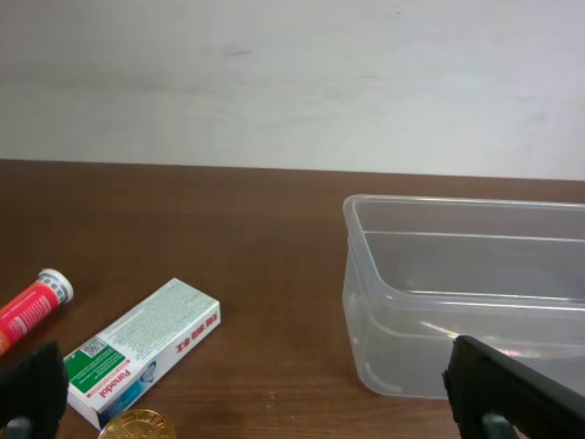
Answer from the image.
Q: Please report the left/right offset of the box located at (x=117, y=365) from the gripper. (in centimetres) Positive means right.
A: -9.6
Q: Left or right of the claw is the container located at (x=516, y=273)?
A: right
Q: How much farther forward along the approach axis is the container located at (x=516, y=273) than the fingertips? (in centimetres)
A: 23.6
